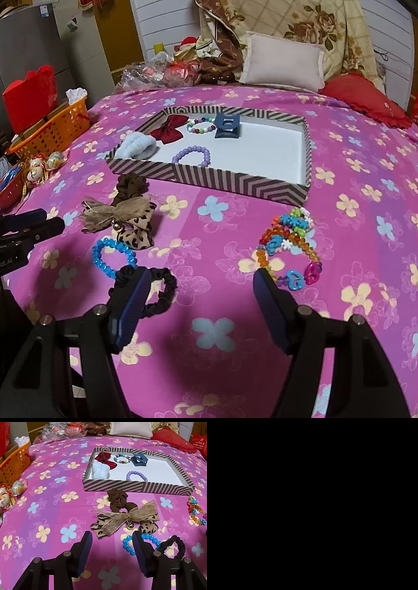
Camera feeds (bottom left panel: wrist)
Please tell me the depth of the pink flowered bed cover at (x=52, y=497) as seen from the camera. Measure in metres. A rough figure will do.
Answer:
0.26
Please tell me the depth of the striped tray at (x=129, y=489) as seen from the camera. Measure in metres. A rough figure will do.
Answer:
0.26
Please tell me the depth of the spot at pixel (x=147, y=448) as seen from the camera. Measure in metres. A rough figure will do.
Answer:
0.49
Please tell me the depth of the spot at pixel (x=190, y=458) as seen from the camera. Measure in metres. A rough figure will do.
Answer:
0.48
